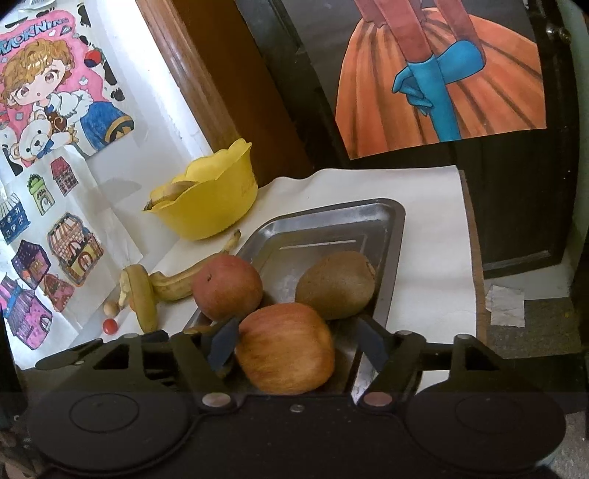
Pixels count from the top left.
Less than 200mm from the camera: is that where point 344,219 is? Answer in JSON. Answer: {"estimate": false}
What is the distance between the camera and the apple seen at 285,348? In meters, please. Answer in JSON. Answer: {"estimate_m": 0.155}
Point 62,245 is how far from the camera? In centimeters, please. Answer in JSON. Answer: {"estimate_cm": 31.4}
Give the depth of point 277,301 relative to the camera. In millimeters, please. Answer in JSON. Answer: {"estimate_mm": 267}
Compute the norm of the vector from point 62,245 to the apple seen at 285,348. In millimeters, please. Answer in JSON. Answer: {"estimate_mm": 399}
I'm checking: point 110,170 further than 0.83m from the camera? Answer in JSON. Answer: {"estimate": false}
